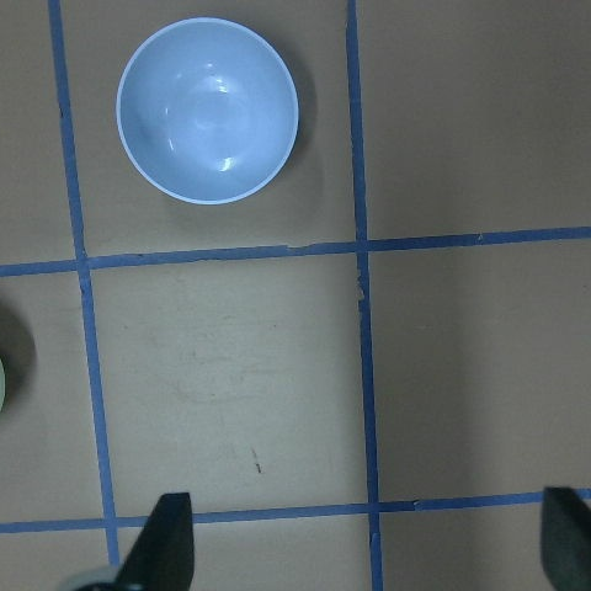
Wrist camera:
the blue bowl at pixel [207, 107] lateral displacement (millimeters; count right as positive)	-106
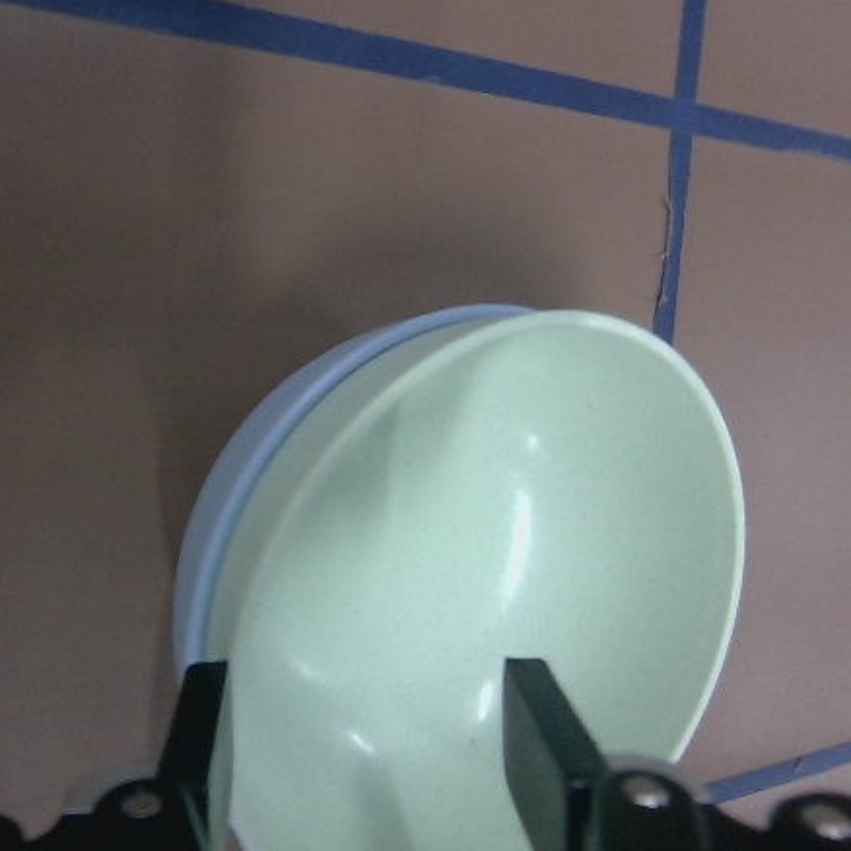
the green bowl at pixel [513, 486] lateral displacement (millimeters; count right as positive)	46
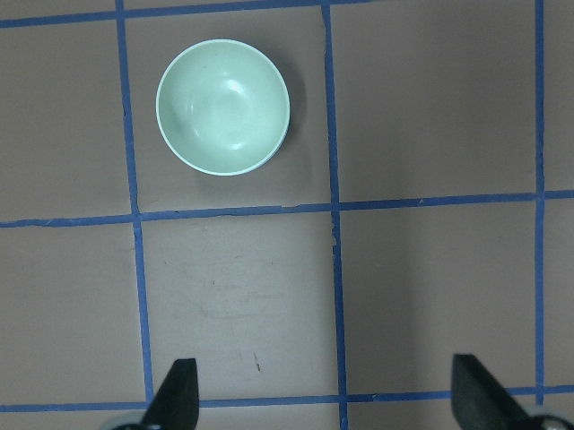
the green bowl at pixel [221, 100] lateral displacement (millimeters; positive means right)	-93
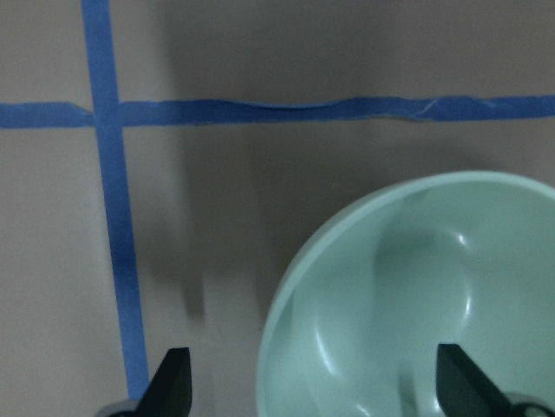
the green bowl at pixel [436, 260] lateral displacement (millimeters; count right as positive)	58
